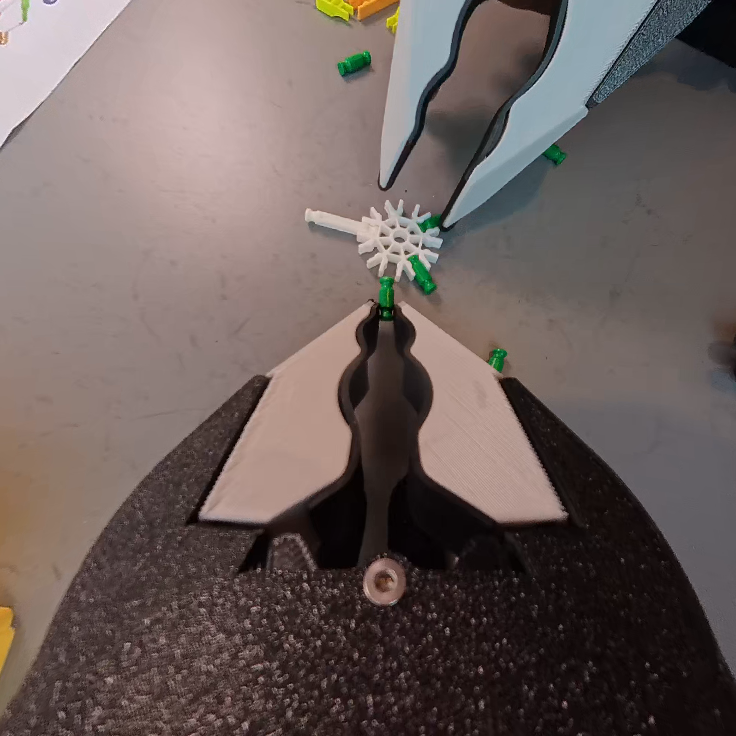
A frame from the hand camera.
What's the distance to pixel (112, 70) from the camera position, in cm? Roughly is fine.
It's roughly 18 cm from the lens.

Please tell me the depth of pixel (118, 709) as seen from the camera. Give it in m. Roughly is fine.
Close to 0.05 m.

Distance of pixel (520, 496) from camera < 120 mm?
Yes

